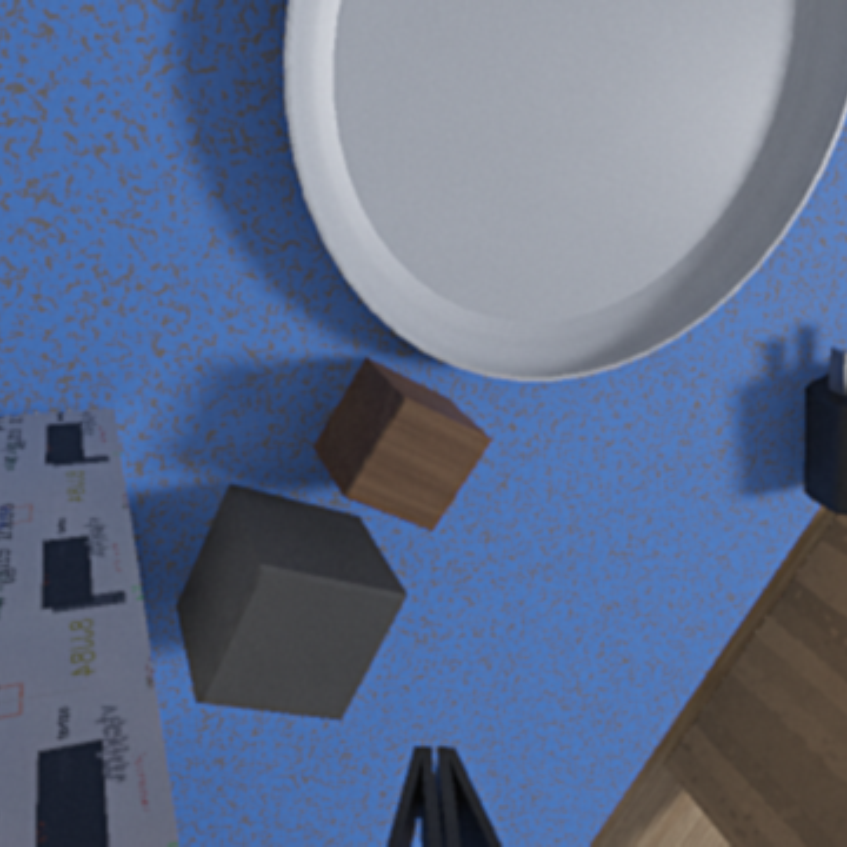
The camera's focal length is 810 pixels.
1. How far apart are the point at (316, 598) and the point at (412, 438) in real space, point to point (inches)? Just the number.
1.9
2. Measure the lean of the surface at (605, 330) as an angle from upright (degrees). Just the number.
63
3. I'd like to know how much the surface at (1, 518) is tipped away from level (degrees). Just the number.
90
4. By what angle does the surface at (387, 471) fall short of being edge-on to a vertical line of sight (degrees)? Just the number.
90
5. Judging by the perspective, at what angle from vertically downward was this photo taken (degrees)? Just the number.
34
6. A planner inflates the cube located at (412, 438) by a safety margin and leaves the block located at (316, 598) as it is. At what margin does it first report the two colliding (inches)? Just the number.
0.6
